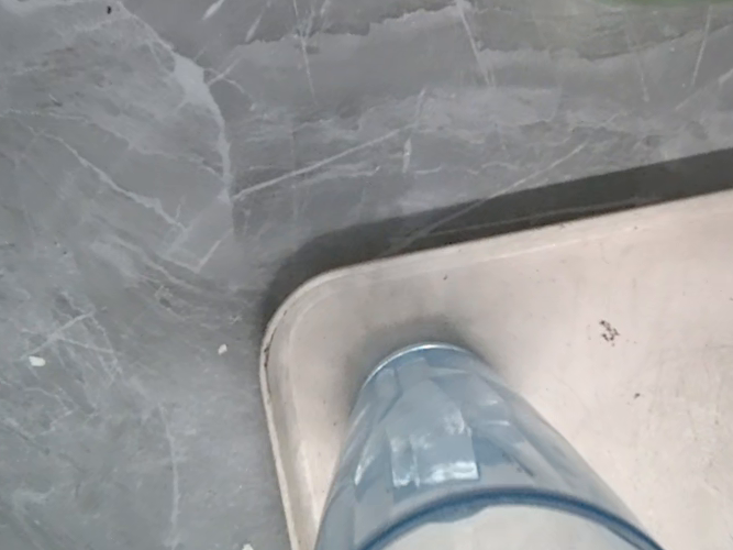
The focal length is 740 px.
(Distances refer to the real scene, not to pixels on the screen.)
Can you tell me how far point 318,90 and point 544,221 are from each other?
9.5cm

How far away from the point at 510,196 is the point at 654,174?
0.177ft

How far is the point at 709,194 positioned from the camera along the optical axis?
0.895ft

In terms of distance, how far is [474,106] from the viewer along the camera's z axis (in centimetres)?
26.7

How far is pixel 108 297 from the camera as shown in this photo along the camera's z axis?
27.9 centimetres

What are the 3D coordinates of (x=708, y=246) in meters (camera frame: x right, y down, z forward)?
(0.125, -0.011, 0.273)

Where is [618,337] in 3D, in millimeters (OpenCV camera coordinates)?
(93, 20, 279)

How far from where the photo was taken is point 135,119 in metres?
0.267

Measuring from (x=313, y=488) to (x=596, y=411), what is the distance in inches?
4.30

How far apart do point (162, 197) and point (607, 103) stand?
0.167 metres

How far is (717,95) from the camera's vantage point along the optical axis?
267 millimetres

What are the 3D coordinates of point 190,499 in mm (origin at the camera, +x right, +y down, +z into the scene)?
(-67, 78, 293)

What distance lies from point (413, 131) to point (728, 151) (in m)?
0.116

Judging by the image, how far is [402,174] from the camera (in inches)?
10.68

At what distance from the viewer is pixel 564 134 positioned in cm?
26.9

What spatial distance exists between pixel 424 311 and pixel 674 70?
12.3cm

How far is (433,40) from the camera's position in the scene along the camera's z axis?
26.3cm

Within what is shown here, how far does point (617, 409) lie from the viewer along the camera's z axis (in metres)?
0.284
